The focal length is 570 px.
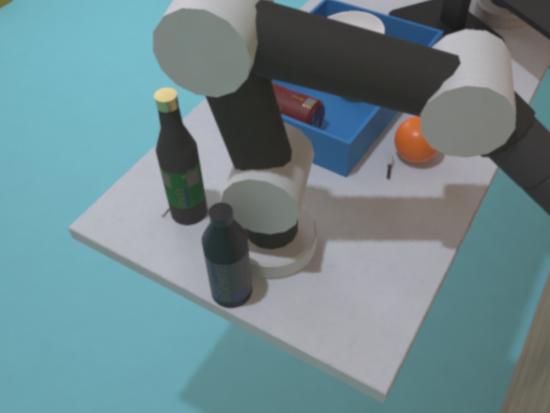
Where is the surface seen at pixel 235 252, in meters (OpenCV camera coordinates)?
(-0.049, 0.058, 0.713)

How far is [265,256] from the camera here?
2.676 feet

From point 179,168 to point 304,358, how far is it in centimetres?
31.5

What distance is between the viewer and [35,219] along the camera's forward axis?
205.7 centimetres

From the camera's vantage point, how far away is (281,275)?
826 millimetres

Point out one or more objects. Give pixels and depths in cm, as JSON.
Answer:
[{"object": "bottle", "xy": [178, 162], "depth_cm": 80.2}]

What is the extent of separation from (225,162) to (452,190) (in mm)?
383

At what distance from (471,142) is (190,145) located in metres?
0.371

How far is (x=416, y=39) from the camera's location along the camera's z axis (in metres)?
1.157

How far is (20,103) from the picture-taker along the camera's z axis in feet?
8.244

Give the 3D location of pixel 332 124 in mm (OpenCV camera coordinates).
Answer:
(105, -151, 1055)

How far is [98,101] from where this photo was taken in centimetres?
250.9

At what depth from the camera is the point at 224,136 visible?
0.691m

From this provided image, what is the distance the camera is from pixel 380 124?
1012mm

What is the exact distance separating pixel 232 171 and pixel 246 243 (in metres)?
0.096
